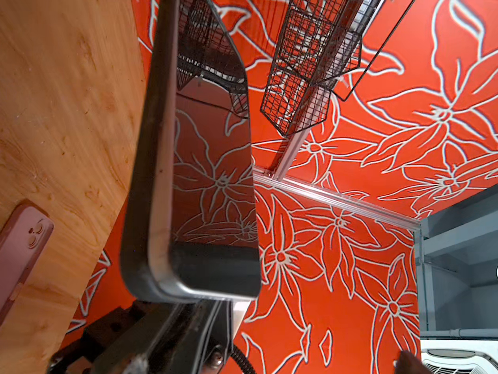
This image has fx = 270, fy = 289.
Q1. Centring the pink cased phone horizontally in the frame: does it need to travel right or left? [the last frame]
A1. Right

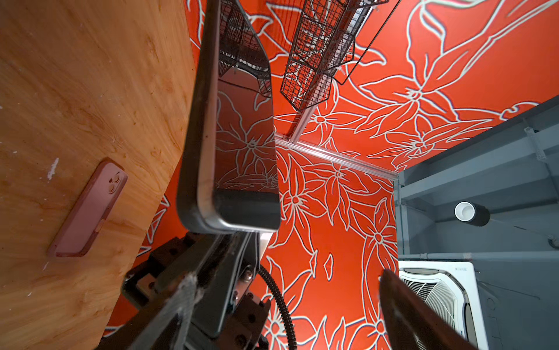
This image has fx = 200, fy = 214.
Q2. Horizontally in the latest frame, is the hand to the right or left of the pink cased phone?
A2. Right

